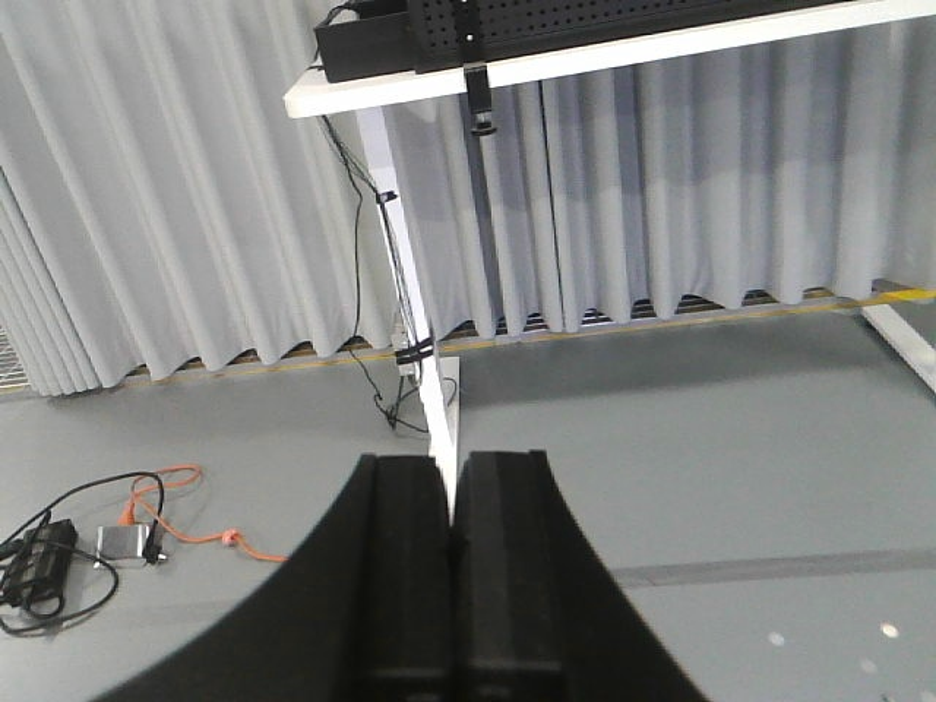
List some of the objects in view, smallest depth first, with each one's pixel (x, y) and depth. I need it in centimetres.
1. white desk: [312, 95], 95.8 cm
2. black box: [375, 46], 97.0 cm
3. black power adapter: [40, 569], 138.0 cm
4. orange cable: [230, 537], 141.4 cm
5. small metal box: [122, 546], 144.0 cm
6. white curtain: [787, 168], 168.8 cm
7. white curtain: [164, 201], 180.7 cm

